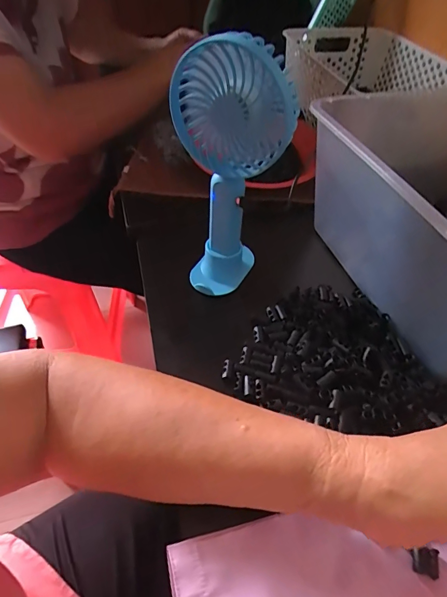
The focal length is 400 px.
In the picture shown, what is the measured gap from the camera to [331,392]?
1.060 feet

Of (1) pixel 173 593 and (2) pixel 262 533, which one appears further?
(2) pixel 262 533

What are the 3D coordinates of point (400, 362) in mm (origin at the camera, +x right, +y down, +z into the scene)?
(155, 56, 348)

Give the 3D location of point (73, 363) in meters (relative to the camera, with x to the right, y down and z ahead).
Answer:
(-0.111, 0.048, 0.295)

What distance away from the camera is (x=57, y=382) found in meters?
0.279

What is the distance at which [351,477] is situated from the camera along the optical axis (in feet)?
0.691

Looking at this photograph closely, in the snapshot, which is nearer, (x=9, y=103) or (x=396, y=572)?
(x=396, y=572)

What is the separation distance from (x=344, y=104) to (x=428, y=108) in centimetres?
14.3

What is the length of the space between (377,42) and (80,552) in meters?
0.923

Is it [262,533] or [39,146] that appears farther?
[39,146]

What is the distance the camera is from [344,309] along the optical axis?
39.6cm

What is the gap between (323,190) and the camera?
47.0 cm

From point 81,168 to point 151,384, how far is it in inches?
23.71

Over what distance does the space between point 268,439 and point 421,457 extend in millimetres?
81

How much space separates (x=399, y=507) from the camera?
0.197 meters

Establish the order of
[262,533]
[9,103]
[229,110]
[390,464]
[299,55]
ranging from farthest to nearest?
[299,55]
[9,103]
[229,110]
[262,533]
[390,464]

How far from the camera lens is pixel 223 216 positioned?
15.26 inches

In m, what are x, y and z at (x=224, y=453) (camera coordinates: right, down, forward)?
(0.001, 0.093, 0.239)

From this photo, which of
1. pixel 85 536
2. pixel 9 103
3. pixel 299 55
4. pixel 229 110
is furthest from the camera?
pixel 299 55

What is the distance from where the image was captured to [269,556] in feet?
0.831

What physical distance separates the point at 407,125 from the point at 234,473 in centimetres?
51.7

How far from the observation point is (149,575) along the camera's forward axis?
0.398 m
